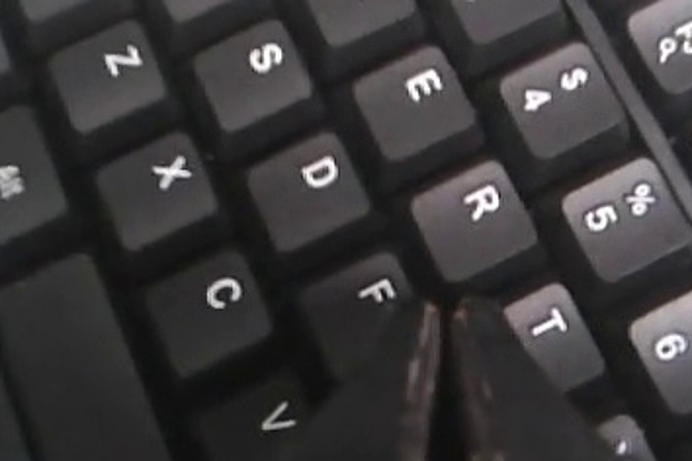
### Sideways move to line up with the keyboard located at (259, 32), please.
About 0.026 m to the left, I think.

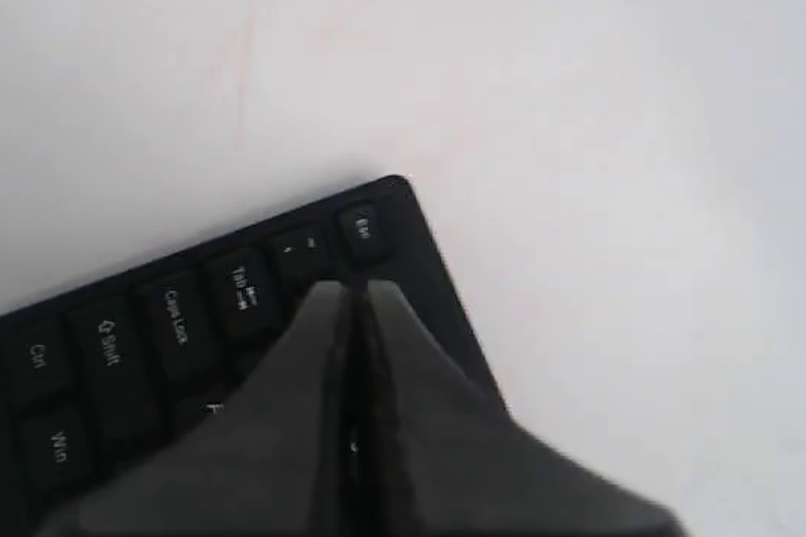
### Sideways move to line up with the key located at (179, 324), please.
About 0.046 m to the left, I think.

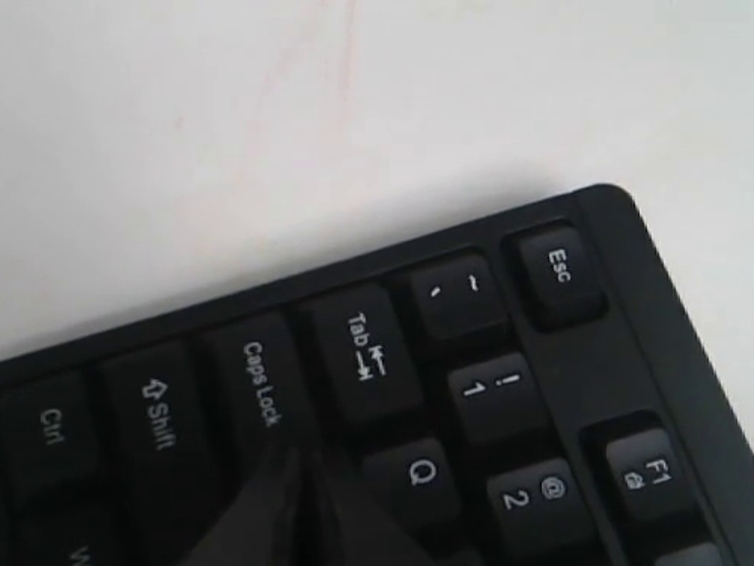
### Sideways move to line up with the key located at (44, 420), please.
About 0.045 m to the left, I think.

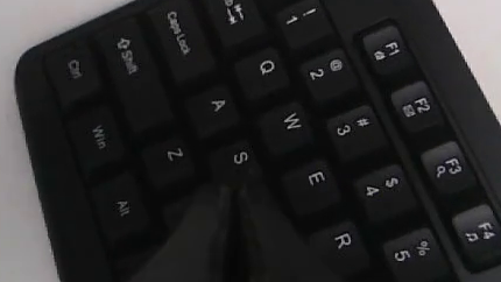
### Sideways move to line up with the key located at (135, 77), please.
About 0.030 m to the left, I think.

